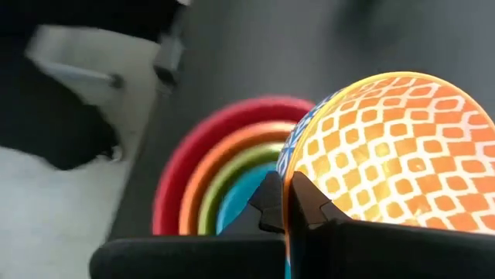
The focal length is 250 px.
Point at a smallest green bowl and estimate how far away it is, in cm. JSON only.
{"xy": [261, 154], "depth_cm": 27.3}
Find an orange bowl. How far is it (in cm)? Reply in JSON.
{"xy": [264, 132], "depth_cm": 27.3}
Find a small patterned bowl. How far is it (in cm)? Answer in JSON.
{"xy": [394, 151], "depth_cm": 15.5}
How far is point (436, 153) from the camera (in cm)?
14.8
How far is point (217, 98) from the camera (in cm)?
34.3
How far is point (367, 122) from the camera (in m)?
0.150
